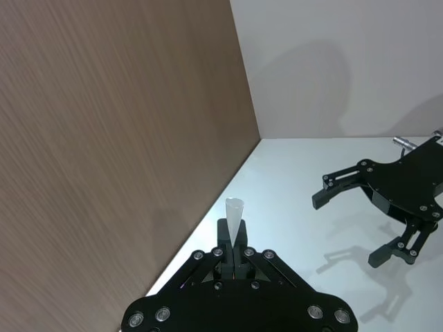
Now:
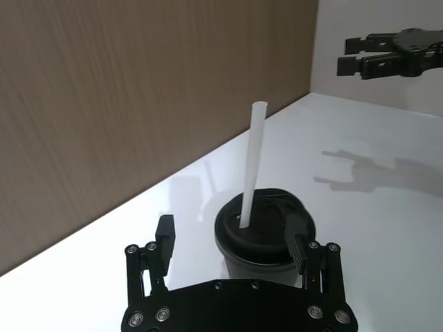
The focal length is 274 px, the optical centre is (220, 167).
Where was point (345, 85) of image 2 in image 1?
[289, 127]
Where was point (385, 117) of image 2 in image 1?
[331, 146]
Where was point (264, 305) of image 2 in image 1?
on the gripper
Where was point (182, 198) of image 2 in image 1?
hidden
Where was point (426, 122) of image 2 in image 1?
[364, 142]
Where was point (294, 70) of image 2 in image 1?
[241, 128]
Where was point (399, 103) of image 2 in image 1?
[337, 132]
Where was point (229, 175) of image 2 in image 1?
hidden
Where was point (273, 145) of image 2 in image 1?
[245, 209]
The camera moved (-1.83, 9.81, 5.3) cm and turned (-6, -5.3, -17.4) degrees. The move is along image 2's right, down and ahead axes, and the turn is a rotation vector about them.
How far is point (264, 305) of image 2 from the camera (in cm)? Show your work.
Same point in image 1: it moves with the camera, so can't triangulate
Depth ≈ 10.7 cm
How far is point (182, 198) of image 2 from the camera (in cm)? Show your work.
Same point in image 1: hidden, so can't triangulate
Depth ≈ 43.4 cm
